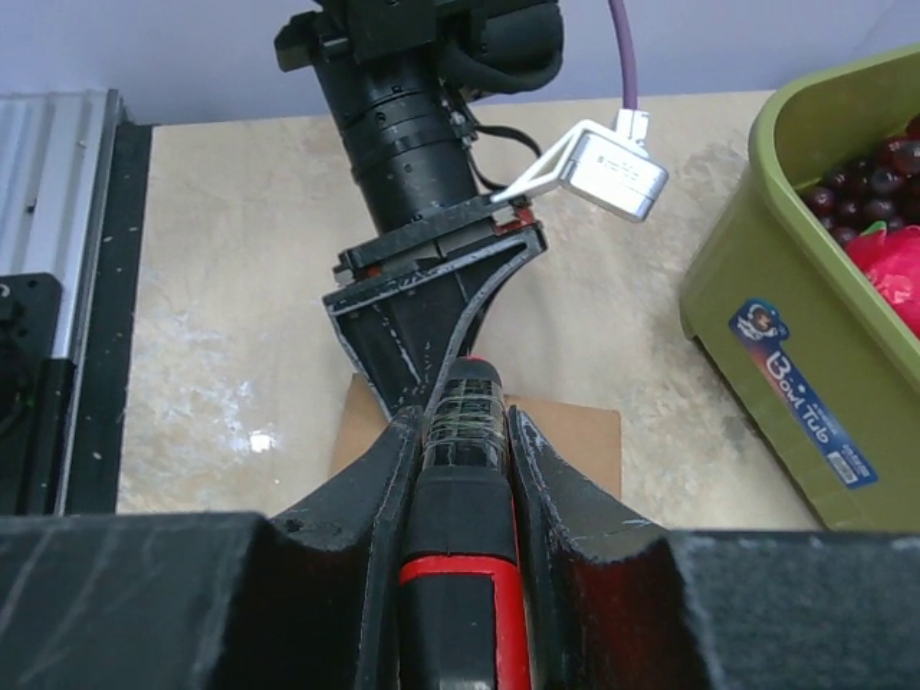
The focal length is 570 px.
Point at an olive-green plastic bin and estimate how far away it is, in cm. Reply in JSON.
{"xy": [768, 252], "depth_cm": 31.0}
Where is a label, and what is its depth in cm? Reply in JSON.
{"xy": [758, 327], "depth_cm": 34.0}
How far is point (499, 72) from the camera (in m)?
0.273
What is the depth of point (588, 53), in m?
0.523
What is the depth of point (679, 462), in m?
0.390
